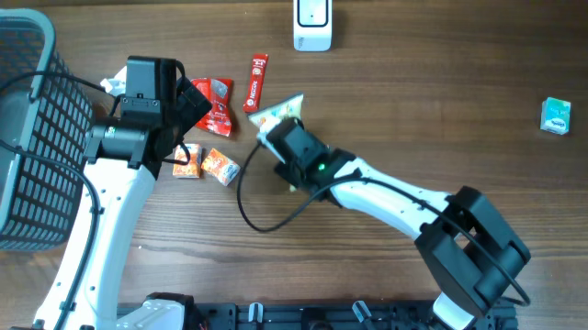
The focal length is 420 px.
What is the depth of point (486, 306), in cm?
45.1
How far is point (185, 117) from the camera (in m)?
0.648
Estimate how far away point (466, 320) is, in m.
0.602
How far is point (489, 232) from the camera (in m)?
0.456
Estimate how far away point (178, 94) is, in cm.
63.9
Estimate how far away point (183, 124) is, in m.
0.643
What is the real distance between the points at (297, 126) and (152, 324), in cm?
35.0
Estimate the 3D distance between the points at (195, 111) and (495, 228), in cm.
44.6
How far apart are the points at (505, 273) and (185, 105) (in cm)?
48.8
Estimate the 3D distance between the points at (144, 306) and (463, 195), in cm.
48.5
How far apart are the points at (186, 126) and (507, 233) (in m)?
0.464
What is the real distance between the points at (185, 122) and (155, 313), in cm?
28.6
